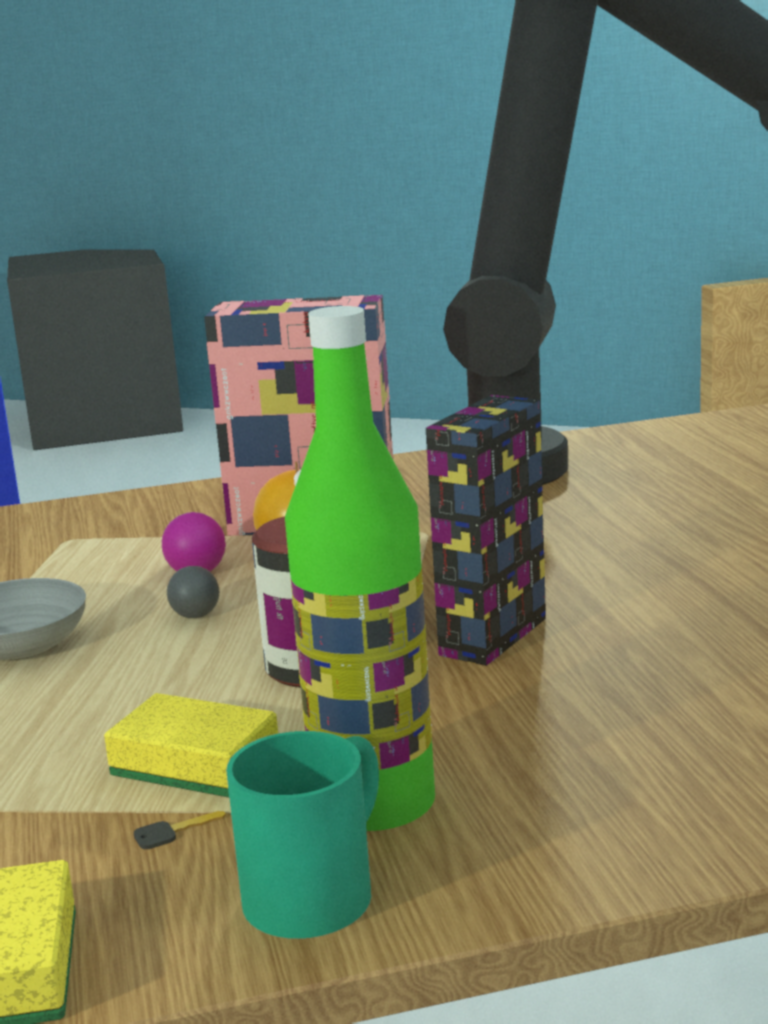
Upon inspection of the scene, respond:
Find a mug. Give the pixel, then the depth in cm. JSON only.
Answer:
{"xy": [305, 833], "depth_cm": 71.4}

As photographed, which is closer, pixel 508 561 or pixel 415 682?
pixel 415 682

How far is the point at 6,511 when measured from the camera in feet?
4.73

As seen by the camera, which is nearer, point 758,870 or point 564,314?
point 758,870

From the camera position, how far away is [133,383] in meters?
4.22

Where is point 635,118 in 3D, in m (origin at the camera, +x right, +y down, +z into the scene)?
(0.668, -1.044, 3.728)

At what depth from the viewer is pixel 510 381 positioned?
138.9 centimetres

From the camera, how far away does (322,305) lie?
127.0cm

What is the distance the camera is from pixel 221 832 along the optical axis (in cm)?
83.7

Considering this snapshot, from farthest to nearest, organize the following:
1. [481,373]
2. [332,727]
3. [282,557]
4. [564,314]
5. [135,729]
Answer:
[564,314]
[481,373]
[282,557]
[135,729]
[332,727]

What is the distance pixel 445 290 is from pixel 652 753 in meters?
3.30

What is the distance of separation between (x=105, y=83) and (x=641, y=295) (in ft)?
5.80

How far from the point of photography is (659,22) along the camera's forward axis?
130.7 cm

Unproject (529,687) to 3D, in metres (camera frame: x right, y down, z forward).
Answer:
(0.103, 0.124, 0.990)

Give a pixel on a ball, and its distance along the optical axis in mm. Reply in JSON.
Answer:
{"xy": [193, 592], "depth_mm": 1118}

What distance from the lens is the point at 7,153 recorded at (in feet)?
14.81

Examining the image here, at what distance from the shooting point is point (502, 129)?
51.88 inches

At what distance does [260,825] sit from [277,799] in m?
0.02

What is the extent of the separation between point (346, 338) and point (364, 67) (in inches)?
134.56
